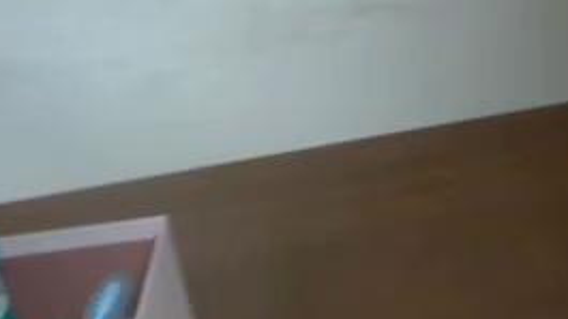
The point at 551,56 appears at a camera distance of 673 mm.
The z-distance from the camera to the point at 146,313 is 394 mm.
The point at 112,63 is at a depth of 651 mm.
